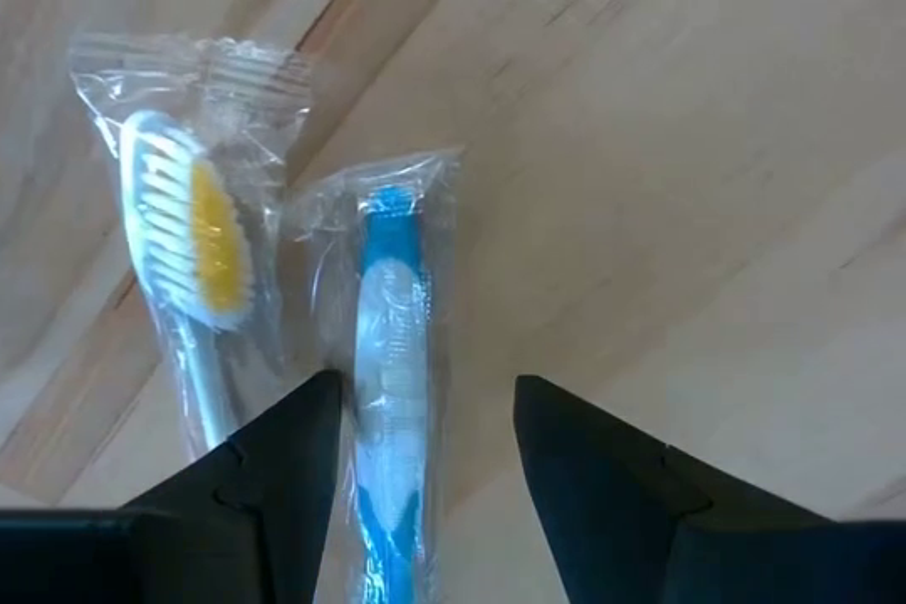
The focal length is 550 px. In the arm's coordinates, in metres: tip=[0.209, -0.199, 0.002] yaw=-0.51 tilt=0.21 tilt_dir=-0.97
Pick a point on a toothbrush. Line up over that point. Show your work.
Toothbrush: at (391, 312)
Spot straight below the gripper: (424, 401)
Offset right in the picture ≈ -0.008 m
Offset up in the picture ≈ 0.024 m
Picture right, in the arm's axes = (cos(yaw), sin(yaw)) = (cos(-0.51), sin(-0.51)) = (0.873, -0.488)
Picture up, in the arm's axes = (-sin(yaw), cos(yaw)) = (0.488, 0.873)
Move = offset right × picture right + offset up × picture up = -0.008 × (0.873, -0.488) + 0.024 × (0.488, 0.873) = (0.005, 0.025) m
Goal = tip + move = (0.209, -0.199) + (0.005, 0.025) = (0.214, -0.174) m
Length of the move = √(0.005² + 0.025²) = 0.025 m
Already lined up (within 0.02 m)? 0.025 ≥ 0.02, so no
